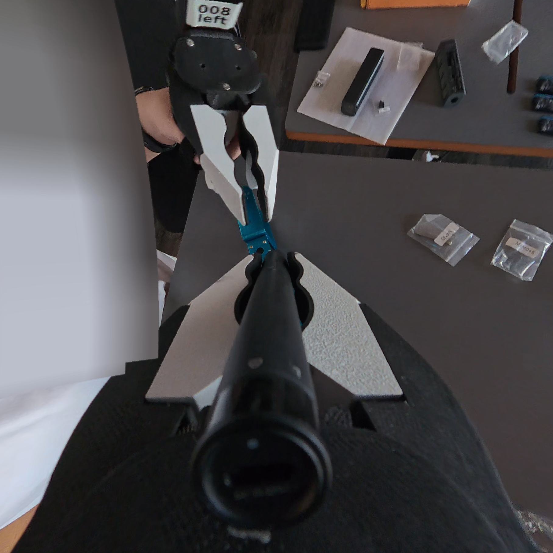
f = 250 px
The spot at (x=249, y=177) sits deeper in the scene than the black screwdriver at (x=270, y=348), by 20 centimetres.
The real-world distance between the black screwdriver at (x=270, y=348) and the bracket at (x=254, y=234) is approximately 19 centimetres.
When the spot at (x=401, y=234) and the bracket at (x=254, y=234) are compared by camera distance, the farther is the spot at (x=401, y=234).
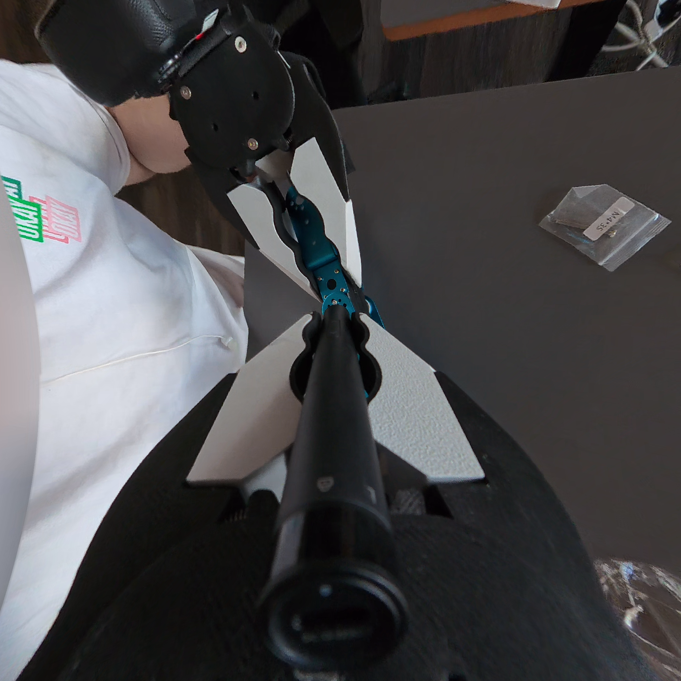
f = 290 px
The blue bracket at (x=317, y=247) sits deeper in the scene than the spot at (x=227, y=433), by 14 centimetres.
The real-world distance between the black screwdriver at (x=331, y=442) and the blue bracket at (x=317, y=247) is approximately 18 centimetres.
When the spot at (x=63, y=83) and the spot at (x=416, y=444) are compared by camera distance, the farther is the spot at (x=63, y=83).
